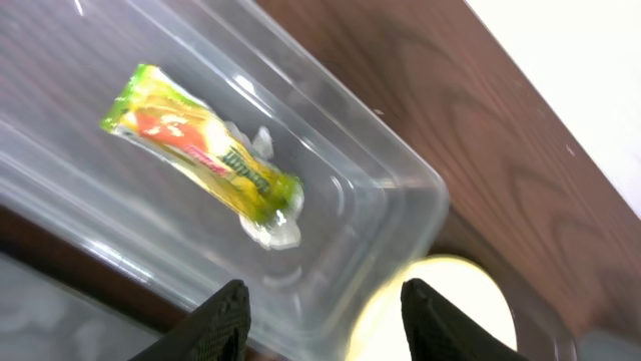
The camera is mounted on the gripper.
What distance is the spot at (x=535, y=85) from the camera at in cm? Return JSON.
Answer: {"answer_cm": 37.0}
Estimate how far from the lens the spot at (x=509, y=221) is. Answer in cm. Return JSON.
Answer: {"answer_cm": 35.0}
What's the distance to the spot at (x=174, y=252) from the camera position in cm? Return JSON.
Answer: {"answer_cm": 23.3}
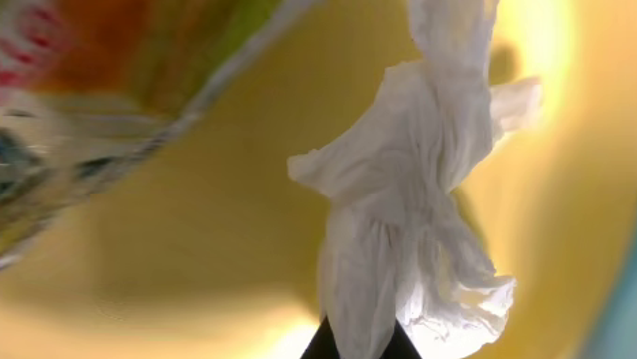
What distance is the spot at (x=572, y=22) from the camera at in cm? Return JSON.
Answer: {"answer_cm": 9.5}
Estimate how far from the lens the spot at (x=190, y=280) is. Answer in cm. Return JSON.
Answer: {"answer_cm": 10.9}
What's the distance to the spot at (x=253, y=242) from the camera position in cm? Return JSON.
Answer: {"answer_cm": 10.9}
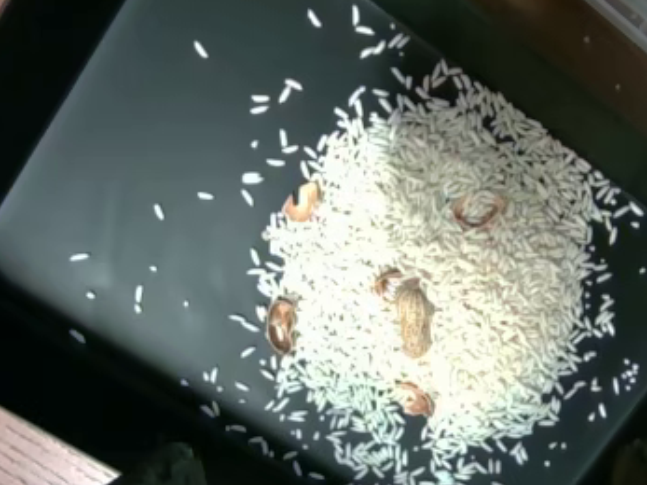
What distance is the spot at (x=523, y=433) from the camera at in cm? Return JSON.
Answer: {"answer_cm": 23.6}
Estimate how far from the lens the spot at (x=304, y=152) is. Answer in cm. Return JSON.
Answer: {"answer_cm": 22.4}
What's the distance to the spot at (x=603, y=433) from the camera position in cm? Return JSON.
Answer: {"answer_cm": 23.5}
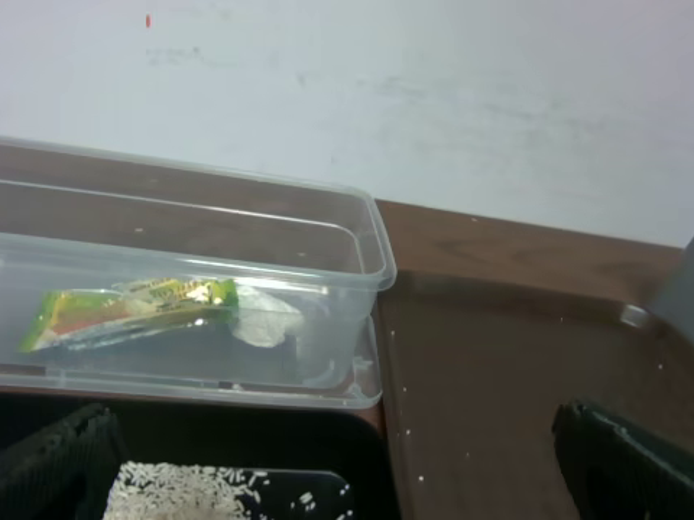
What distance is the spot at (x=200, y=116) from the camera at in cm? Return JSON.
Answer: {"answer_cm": 55.9}
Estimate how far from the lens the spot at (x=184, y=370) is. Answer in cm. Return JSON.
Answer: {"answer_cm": 29.8}
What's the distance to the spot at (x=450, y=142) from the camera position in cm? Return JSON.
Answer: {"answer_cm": 58.9}
